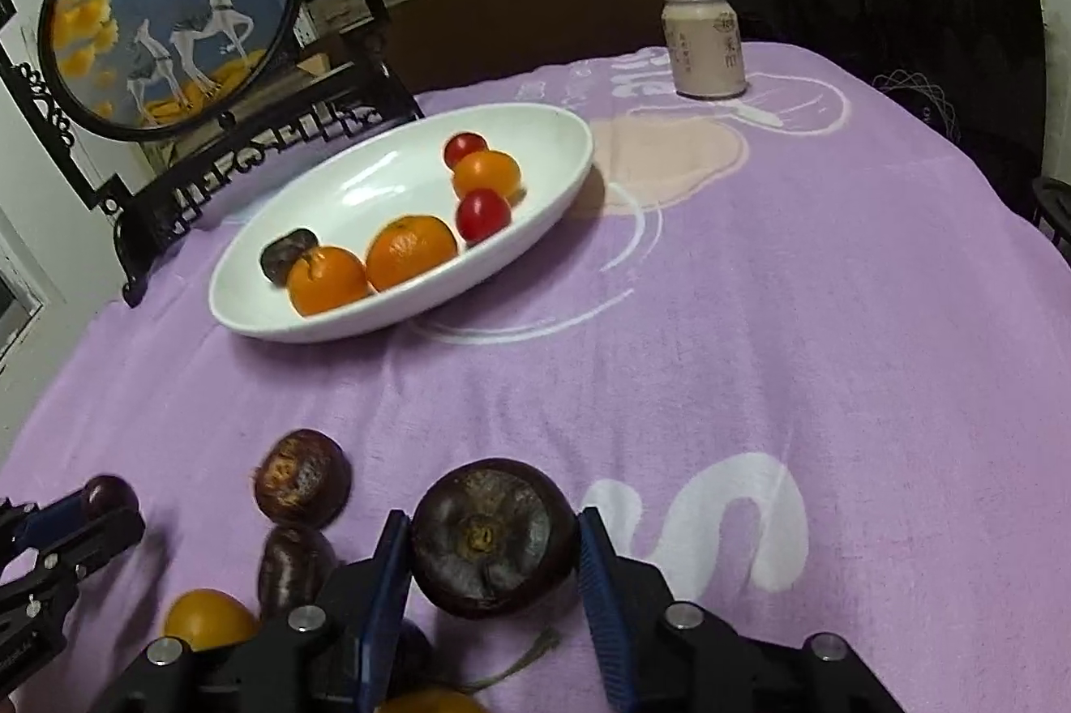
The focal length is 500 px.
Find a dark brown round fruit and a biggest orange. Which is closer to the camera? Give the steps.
Dark brown round fruit: at (493, 527), depth ≈ 11.3 cm
Biggest orange: at (407, 246), depth ≈ 21.6 cm
Compare the depths: 11.3 < 21.6
Closer to the camera: dark brown round fruit
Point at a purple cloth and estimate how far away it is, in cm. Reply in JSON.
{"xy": [821, 382], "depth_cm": 14.4}
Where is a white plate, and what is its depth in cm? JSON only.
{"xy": [389, 177], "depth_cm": 36.2}
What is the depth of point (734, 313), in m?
0.176
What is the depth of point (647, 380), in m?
0.172
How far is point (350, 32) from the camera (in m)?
0.395
